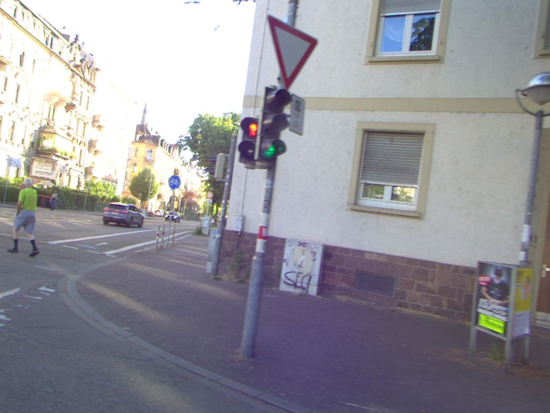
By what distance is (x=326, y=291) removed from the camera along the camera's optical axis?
9.38 meters

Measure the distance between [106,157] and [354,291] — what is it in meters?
68.6

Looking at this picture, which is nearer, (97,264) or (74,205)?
(97,264)

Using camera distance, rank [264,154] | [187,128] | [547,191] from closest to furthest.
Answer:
[264,154] < [547,191] < [187,128]

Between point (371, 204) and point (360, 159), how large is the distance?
95cm

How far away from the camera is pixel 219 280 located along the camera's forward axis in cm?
987

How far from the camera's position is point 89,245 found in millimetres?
15199

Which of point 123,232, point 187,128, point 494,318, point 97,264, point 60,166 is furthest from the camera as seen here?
point 60,166

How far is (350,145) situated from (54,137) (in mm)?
48530

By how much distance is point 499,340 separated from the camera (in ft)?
20.0

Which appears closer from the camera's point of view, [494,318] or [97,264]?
[494,318]

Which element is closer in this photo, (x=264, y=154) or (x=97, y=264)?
(x=264, y=154)

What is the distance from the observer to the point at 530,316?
6035mm

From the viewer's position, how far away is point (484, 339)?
7.35m

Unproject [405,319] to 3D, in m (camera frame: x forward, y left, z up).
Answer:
(8.11, -2.32, -1.95)

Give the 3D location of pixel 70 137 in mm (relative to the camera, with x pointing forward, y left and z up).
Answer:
(55178, 26161, 8482)

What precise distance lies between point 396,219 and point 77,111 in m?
58.4

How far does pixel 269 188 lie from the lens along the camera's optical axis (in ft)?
32.3

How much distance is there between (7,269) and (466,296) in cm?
874

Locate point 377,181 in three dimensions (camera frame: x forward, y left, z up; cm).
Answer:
(939, -211, 49)

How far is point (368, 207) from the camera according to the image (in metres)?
9.47

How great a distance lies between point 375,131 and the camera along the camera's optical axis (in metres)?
9.33

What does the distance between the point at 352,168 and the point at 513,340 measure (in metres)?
4.65
